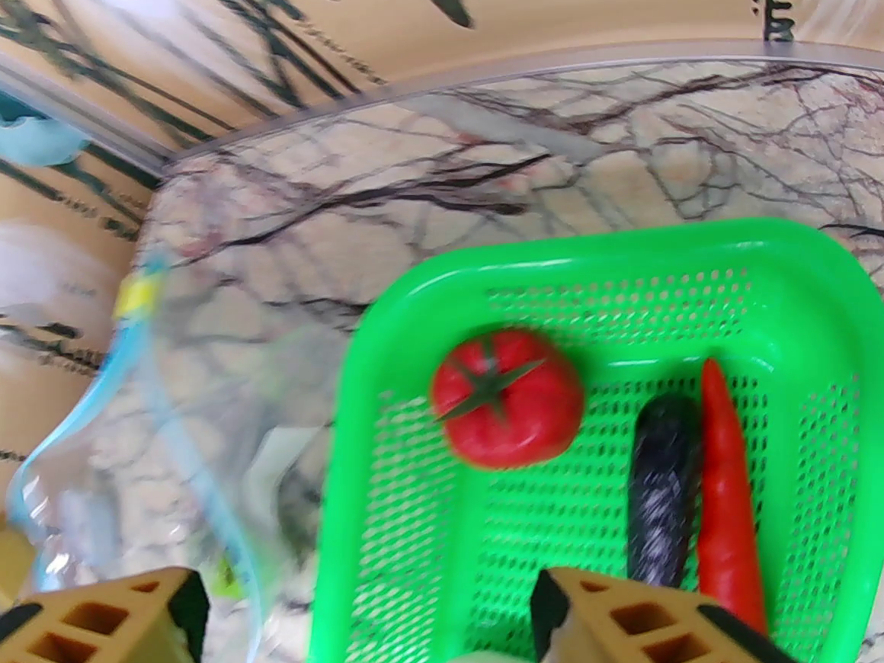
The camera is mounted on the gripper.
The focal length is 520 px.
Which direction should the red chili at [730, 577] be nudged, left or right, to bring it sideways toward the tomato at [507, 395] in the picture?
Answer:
left
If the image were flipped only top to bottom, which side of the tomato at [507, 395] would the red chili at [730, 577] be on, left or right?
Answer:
right
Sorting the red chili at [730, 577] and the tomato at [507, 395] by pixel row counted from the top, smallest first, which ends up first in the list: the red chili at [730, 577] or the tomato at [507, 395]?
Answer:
the tomato
